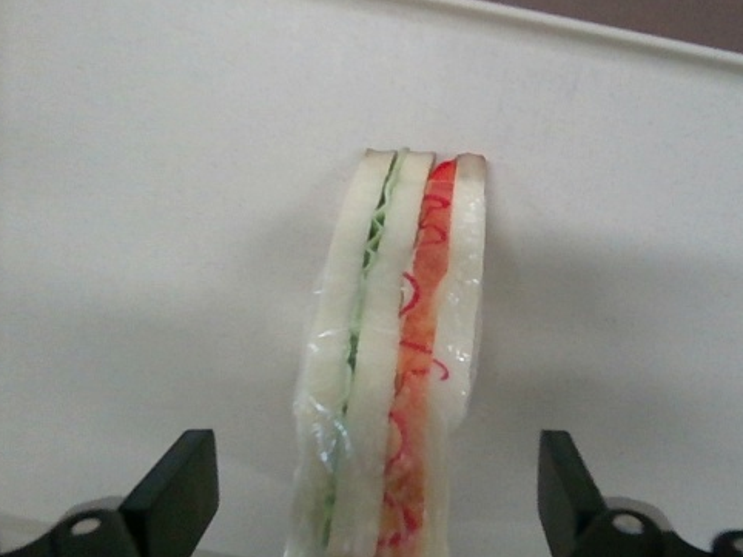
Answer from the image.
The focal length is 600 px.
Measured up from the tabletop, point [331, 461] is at 85 mm.
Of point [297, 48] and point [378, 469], point [378, 469] is higher.
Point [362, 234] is 48 mm above the tabletop.
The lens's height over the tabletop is 225 mm.
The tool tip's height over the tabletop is 78 mm.
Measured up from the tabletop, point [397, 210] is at 41 mm.
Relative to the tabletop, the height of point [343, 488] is 86 mm.
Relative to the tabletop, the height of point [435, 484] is 80 mm.
